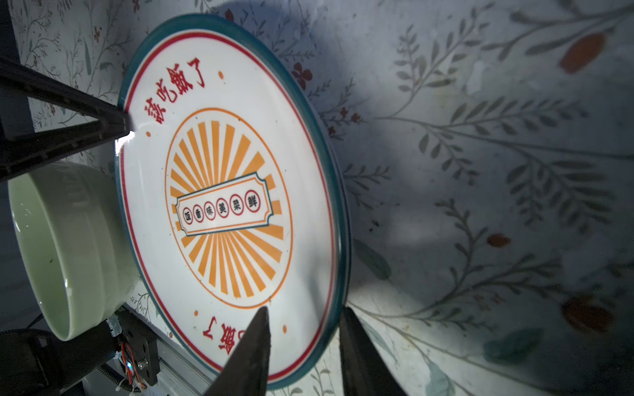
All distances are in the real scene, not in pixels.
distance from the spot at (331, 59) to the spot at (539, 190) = 4 inches
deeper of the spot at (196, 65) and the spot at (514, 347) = the spot at (196, 65)
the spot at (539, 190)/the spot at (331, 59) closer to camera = the spot at (539, 190)
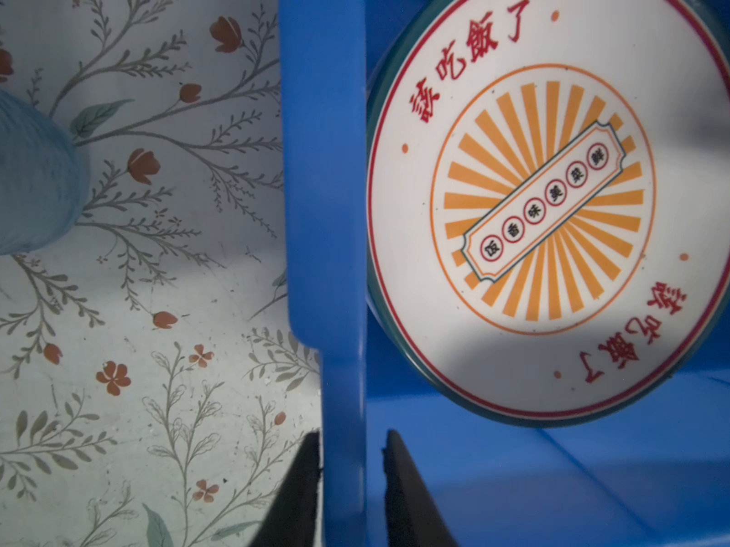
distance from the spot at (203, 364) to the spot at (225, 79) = 6 inches
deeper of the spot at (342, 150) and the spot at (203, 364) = the spot at (203, 364)
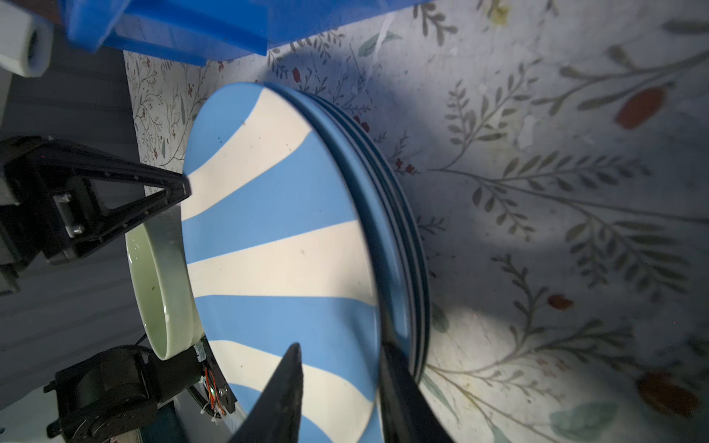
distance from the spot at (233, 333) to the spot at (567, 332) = 8 inches
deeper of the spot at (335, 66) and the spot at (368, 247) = the spot at (335, 66)
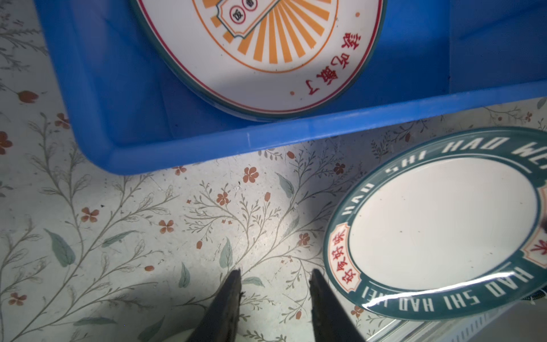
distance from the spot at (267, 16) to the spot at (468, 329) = 21 inches
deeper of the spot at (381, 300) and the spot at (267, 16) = the spot at (381, 300)
